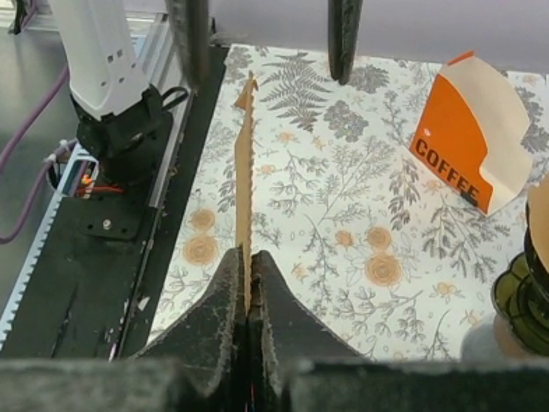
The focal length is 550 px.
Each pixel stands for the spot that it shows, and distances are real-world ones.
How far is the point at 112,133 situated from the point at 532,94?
0.566m

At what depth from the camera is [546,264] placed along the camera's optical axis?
34.8cm

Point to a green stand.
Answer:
(545, 306)

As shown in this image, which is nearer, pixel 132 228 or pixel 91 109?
pixel 91 109

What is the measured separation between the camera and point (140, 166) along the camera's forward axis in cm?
63.4

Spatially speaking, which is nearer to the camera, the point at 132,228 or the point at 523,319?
the point at 523,319

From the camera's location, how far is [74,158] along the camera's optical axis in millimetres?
683

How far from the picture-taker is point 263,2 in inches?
31.96

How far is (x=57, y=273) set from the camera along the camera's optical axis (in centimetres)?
58.8

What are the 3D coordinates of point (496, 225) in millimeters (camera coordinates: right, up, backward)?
(255, -22, -636)

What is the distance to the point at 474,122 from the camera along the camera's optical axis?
577 mm

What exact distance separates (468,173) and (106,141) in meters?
0.397

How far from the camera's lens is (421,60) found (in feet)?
2.777

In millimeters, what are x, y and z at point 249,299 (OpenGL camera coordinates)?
(-5, -18, -108)

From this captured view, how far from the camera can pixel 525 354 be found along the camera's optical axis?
0.433 m

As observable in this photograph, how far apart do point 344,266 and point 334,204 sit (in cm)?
8.2

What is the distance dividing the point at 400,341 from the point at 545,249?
231 mm

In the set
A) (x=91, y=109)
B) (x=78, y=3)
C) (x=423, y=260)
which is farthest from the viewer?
(x=423, y=260)
